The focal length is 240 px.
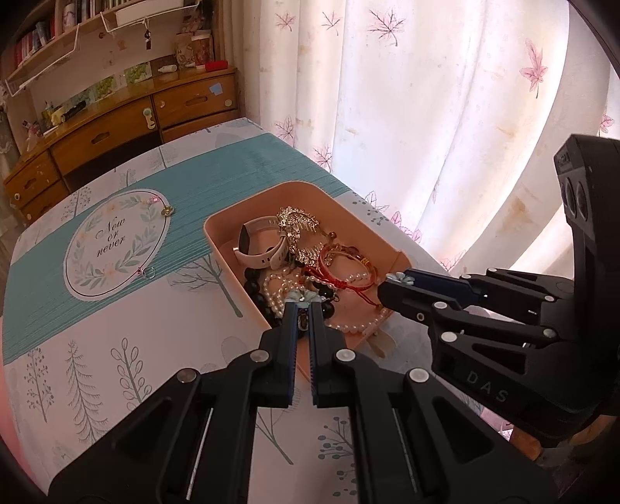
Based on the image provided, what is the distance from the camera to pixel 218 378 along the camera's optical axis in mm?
63

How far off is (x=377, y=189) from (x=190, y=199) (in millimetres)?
332

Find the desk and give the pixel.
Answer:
(97, 349)

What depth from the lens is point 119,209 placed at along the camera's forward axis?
29.0 centimetres

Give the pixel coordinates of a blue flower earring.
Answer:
[301,296]

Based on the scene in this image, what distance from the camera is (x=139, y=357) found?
16.7 centimetres

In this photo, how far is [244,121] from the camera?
487 millimetres

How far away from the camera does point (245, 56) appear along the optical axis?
62.1cm

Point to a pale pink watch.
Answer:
(263, 248)

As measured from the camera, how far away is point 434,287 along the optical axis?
0.132 metres

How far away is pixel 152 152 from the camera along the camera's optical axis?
399 mm

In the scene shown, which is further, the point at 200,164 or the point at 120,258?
the point at 200,164

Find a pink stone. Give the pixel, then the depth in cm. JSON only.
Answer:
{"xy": [154, 199], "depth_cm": 30.2}

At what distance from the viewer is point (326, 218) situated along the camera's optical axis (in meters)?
0.265

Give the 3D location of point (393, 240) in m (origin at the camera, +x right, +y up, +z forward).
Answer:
(0.108, 0.004, 0.272)

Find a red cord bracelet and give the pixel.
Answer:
[341,275]

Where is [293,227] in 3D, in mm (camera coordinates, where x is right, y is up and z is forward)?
(-10, 15, 223)

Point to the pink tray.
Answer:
[220, 240]

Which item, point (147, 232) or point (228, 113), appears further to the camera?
point (228, 113)

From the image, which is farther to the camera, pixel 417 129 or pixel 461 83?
pixel 417 129

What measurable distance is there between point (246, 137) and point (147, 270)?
319 millimetres

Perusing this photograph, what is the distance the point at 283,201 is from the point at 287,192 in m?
0.011

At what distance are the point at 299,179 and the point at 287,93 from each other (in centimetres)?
41.9
